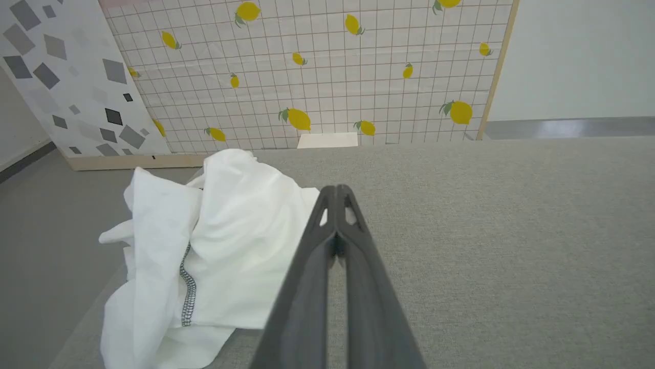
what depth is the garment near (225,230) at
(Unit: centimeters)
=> 21.1 cm
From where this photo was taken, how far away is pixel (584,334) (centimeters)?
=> 17.8 cm
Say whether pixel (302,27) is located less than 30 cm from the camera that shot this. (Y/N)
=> N
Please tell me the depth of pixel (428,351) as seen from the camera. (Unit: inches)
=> 7.2 in
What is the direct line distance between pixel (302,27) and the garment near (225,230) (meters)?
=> 0.749 m
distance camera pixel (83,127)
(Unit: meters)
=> 1.013 m
